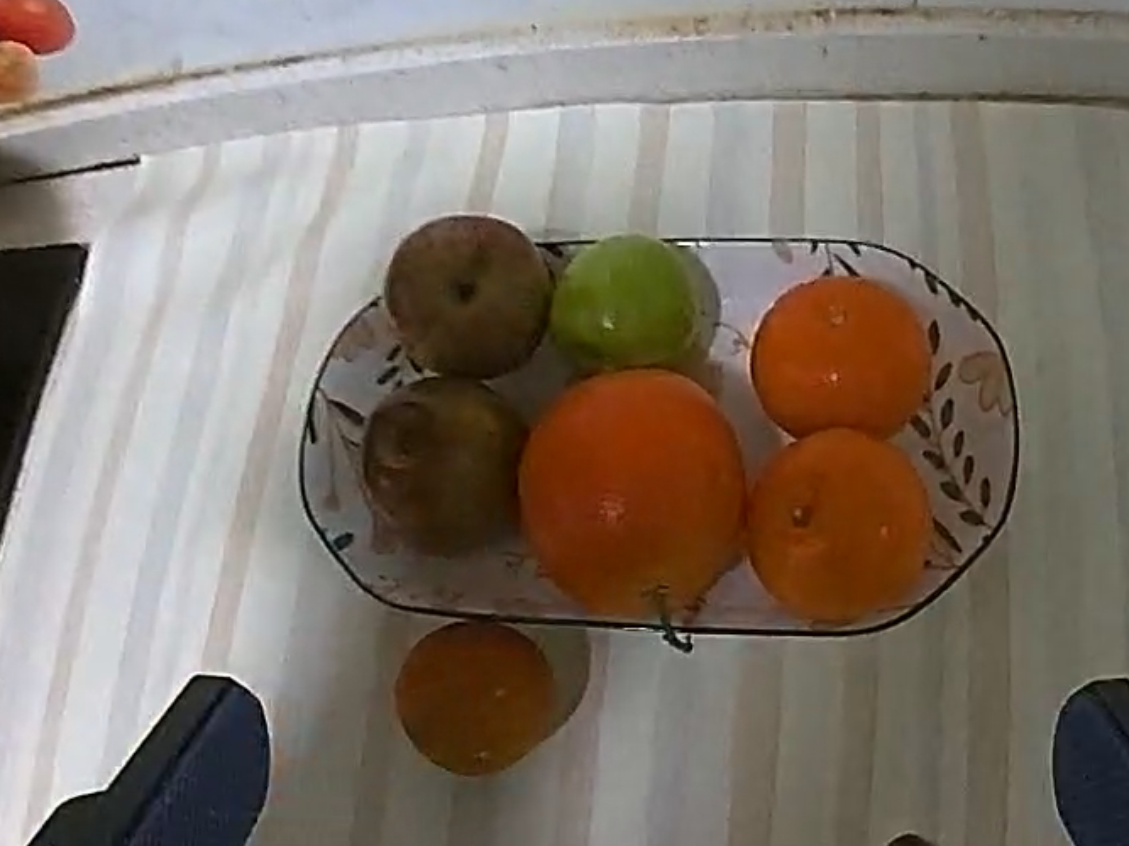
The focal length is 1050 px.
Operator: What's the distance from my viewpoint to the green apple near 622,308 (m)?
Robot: roughly 0.378 meters
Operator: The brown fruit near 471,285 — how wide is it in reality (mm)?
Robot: roughly 63 millimeters
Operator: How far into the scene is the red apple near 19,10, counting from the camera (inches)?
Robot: roughly 17.8 inches
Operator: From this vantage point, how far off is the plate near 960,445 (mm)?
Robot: roughly 379 millimeters
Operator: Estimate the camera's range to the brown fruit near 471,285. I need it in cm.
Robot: roughly 38.0 centimeters
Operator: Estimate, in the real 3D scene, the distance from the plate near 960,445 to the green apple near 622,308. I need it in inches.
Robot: roughly 5.3 inches
